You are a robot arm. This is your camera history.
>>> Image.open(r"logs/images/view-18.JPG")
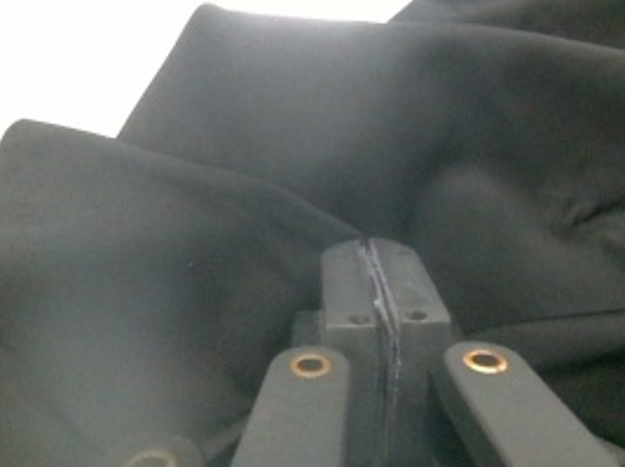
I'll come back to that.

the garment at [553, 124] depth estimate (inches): 6
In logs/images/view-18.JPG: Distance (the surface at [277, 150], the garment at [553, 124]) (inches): 3
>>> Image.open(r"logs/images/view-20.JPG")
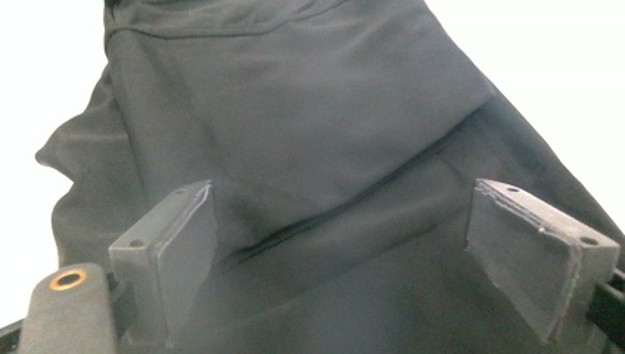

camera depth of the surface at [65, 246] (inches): 4
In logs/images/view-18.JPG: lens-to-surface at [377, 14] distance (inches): 7
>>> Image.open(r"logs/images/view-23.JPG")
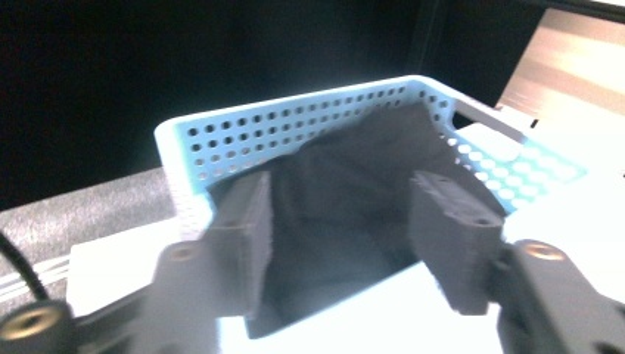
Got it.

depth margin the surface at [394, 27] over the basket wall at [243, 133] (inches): 30
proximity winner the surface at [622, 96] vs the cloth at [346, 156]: cloth at [346, 156]
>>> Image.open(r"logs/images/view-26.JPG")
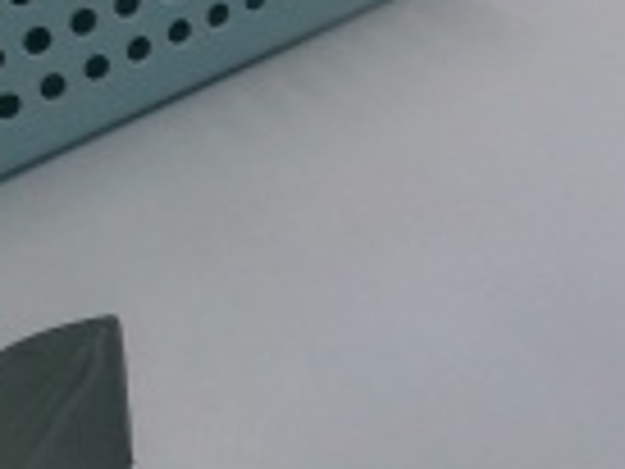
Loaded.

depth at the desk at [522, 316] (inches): 10
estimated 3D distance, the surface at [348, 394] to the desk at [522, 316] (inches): 2
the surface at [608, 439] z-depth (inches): 8
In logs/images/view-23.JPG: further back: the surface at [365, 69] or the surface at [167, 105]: surface at [365, 69]
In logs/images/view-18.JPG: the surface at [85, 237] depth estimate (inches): 5
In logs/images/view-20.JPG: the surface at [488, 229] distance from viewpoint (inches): 3
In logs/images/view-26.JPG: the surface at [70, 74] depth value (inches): 12
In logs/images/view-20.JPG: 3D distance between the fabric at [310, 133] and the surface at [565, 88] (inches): 5
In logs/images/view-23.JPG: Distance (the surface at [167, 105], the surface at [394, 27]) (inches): 31
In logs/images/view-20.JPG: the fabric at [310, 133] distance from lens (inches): 6
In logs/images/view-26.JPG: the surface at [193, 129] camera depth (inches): 13
